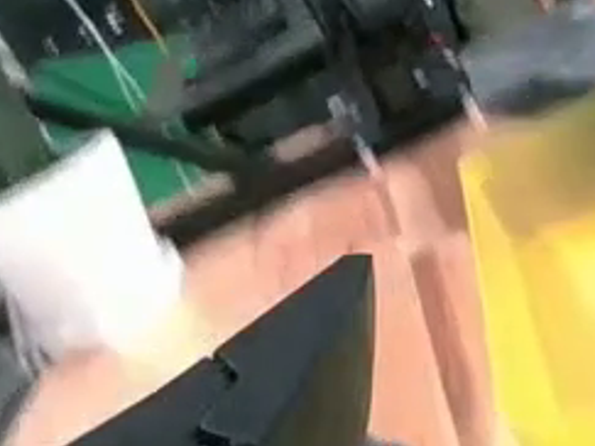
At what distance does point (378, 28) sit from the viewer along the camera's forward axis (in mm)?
704

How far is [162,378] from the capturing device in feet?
1.910

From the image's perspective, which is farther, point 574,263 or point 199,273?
point 199,273

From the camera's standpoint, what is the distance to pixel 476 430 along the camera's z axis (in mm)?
370

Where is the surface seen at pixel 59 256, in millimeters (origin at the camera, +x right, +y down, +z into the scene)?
(-176, 23, 651)

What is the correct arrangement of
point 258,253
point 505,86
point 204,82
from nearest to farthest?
point 505,86, point 258,253, point 204,82

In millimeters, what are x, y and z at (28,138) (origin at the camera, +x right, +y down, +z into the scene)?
(-208, -69, 669)

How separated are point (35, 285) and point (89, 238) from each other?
2.16 inches

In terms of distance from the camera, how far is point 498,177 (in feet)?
1.545

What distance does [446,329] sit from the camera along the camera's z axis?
45.2 centimetres

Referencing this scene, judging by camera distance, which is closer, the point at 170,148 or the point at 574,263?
the point at 574,263

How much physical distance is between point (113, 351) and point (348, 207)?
218mm

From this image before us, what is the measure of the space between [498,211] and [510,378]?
0.602 feet

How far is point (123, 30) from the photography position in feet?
11.724

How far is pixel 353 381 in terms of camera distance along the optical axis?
0.092 m

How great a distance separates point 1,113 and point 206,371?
624 mm

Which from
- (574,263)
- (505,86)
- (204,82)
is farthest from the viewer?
(204,82)

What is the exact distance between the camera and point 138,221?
27.28 inches

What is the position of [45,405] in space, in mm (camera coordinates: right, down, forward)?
(-182, 133, 645)

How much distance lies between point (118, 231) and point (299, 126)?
0.387m

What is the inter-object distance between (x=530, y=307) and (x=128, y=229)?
0.367 m

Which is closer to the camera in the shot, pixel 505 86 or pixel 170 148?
pixel 505 86

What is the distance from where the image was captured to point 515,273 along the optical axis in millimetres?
452
